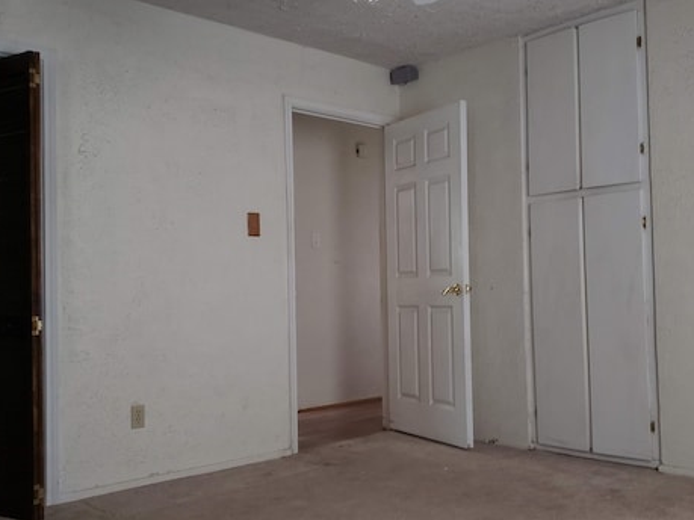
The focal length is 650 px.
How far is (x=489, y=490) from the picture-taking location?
117 inches

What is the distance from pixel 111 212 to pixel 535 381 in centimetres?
249

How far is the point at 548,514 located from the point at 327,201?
336 cm

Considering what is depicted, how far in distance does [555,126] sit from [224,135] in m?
1.87

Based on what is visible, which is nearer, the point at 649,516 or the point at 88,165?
the point at 649,516

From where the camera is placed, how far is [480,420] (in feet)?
13.2

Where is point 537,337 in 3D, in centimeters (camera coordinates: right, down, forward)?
(111, 45, 371)

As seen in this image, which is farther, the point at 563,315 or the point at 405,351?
the point at 405,351

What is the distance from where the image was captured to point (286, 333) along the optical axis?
386 centimetres

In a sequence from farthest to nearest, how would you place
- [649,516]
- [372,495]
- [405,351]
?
[405,351], [372,495], [649,516]

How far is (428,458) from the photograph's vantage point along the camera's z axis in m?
3.59

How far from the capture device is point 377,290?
5.73 m

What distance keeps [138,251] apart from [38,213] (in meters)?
0.57

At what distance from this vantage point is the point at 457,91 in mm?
4189

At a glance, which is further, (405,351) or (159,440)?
(405,351)

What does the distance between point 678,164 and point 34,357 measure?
10.2ft

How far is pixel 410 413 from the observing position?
417 centimetres

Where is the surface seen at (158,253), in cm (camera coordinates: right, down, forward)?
(-97, -3, 341)

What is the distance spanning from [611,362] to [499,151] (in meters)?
1.42

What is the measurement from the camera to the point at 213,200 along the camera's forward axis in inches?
142

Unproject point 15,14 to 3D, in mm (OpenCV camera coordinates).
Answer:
(-1492, -1111, 3047)

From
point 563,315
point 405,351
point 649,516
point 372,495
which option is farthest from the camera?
point 405,351

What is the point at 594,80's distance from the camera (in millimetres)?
3443
